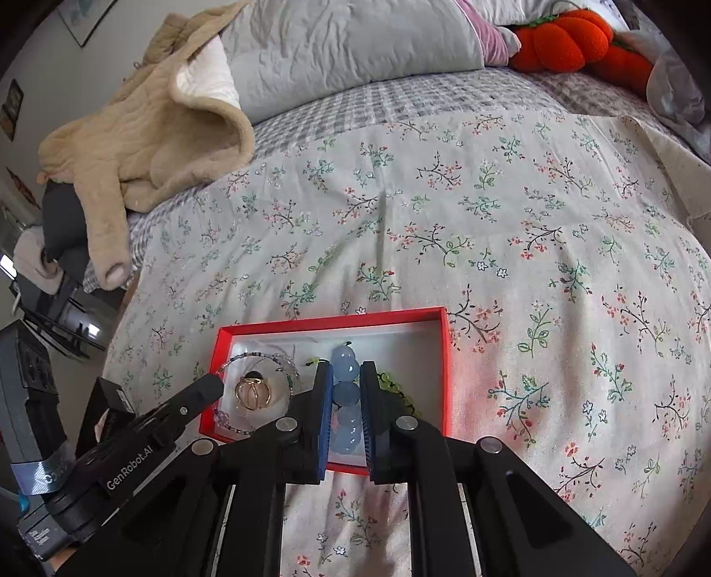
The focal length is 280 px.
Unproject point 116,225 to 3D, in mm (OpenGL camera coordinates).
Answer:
(-735, 209, -597)

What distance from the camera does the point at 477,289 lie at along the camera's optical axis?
204mm

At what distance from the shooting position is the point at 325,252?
0.30 metres

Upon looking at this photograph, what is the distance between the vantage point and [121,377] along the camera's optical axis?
0.33 m

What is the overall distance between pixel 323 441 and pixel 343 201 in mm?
309

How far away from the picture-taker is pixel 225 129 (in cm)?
49.1

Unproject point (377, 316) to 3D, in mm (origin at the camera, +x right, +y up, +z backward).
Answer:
(13, -17, -164)

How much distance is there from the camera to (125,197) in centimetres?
66.6

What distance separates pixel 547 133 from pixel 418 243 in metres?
0.25

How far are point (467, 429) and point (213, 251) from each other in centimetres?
42.0

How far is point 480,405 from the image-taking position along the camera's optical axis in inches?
6.35

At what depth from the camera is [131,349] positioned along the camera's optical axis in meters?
0.34

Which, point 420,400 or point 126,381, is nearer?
point 420,400

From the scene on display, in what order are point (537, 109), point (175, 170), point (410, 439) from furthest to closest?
1. point (175, 170)
2. point (537, 109)
3. point (410, 439)

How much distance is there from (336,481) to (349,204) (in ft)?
0.98

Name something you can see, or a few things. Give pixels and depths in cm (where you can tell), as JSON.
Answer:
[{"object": "beige blanket", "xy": [145, 129], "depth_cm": 58.4}, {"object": "gold ring", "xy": [252, 392]}, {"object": "orange plush pumpkin", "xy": [561, 39]}, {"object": "red box", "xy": [446, 356], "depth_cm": 13.2}]

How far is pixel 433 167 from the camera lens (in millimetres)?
308

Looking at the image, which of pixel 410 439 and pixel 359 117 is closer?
pixel 410 439
